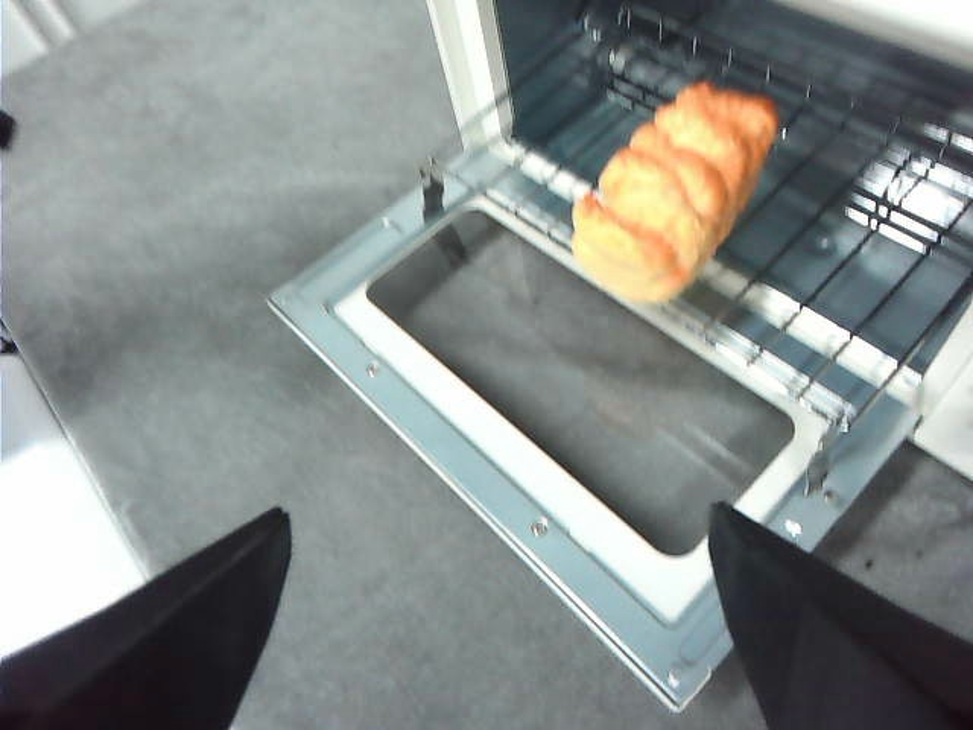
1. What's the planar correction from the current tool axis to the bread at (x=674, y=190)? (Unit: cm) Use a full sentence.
The alignment correction needed for the bread at (x=674, y=190) in the gripper frame is 7.0 cm to the right and 3.7 cm up.
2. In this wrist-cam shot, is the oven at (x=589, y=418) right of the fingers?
Yes.
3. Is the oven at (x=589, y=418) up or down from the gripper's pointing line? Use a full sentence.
For pointing at the oven at (x=589, y=418), the required vertical shift in the end effector's frame is down.
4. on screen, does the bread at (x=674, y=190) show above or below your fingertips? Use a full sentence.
The bread at (x=674, y=190) appears above the fingertips in the picture.
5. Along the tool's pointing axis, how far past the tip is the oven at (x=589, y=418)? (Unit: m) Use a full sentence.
In the gripper's forward direction, the gap from the tips to the oven at (x=589, y=418) measures 0.224 m.
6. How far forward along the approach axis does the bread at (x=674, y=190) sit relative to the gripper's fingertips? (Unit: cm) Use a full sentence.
Projected onto the approach axis, the distance from the fingertips to the bread at (x=674, y=190) comes to 18.0 cm.
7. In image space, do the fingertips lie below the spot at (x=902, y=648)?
No.
